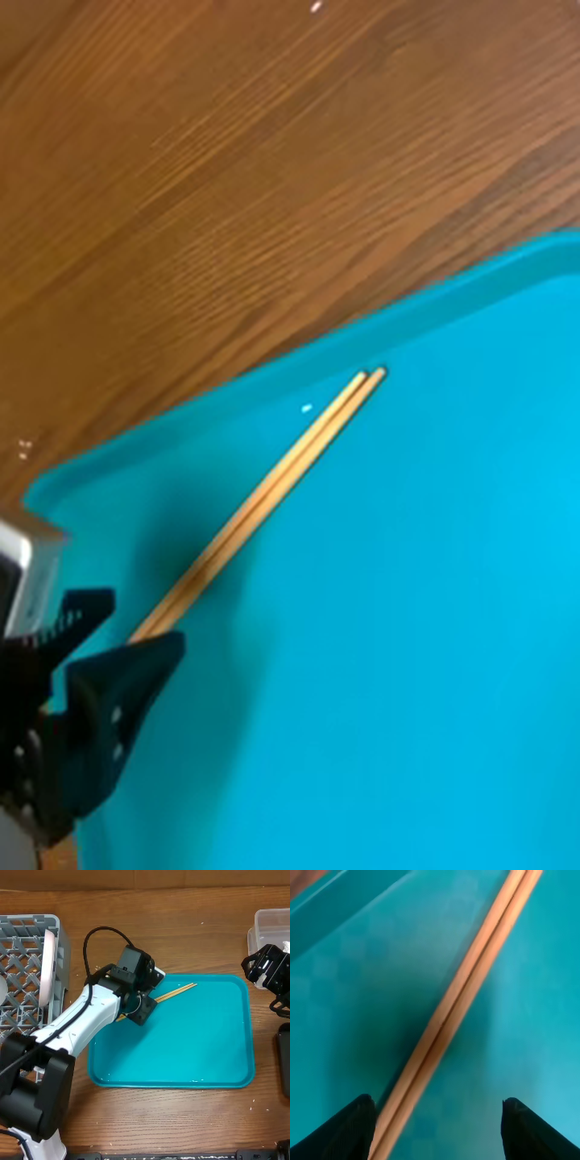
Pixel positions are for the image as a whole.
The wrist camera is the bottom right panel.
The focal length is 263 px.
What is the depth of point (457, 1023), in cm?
13.5
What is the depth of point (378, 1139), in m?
0.139
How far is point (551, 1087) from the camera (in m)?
0.139
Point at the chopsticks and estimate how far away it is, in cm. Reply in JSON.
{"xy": [458, 1002], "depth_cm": 13.4}
